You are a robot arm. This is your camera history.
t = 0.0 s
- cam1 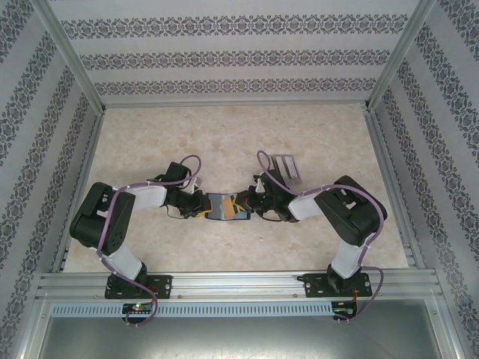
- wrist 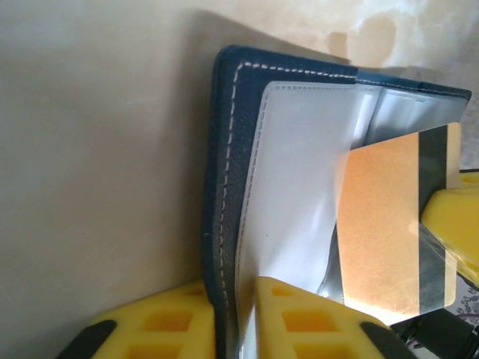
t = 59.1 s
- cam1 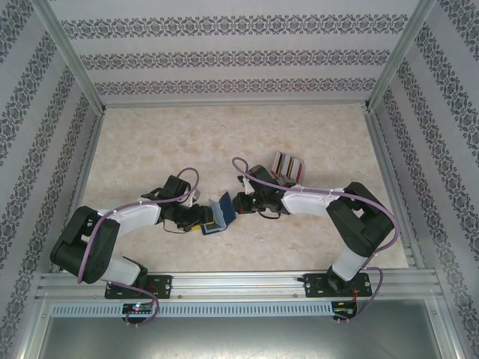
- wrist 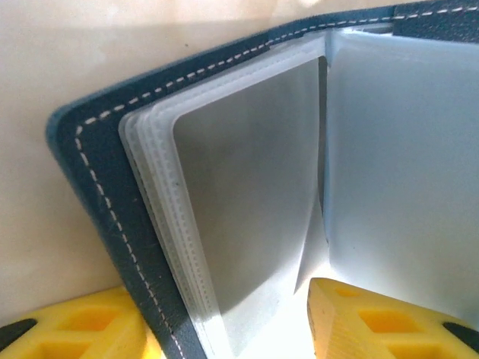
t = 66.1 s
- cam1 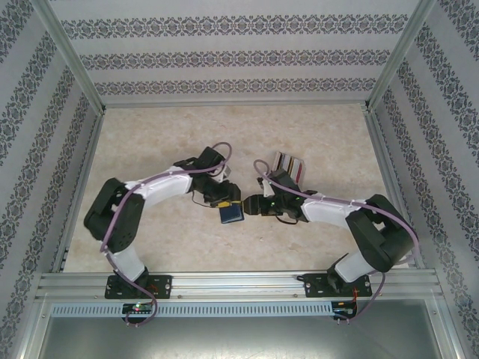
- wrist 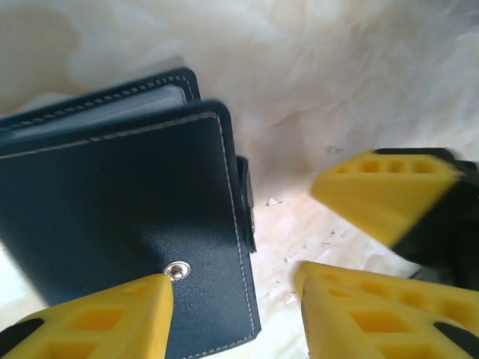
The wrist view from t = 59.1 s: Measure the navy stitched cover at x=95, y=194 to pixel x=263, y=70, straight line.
1.9 inches.
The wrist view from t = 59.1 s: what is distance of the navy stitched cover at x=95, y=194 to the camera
2.3 inches.
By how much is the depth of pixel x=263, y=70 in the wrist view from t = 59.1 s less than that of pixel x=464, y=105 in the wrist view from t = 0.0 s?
2.8 inches.
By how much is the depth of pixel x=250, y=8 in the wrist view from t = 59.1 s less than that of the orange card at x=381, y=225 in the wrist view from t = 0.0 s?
1.7 inches.
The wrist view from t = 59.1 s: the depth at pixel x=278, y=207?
4.1 inches.
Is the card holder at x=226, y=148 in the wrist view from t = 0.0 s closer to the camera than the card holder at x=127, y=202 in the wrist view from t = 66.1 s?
Yes.
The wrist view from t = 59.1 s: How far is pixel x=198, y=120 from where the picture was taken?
2.8 inches.
